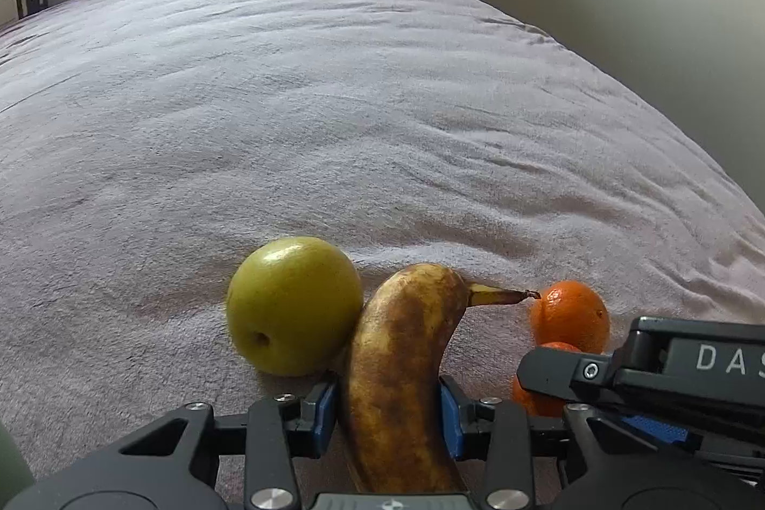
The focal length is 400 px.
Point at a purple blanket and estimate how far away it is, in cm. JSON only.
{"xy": [336, 116], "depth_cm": 32.1}
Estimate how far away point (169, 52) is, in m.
0.404
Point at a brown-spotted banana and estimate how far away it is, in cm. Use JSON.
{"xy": [400, 385], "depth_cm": 12.9}
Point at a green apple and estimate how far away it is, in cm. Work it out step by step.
Position in the image: (294, 321)
Opposite edges: (294, 237), (294, 377)
Size in pixels = 377 - 237 = 140 px
Physical size ~ 5.9 cm
Depth = focal length * physical size / size in pixels = 400 * 5.9 / 140 = 16.9 cm
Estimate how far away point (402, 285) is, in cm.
15.5
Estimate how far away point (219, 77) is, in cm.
35.7
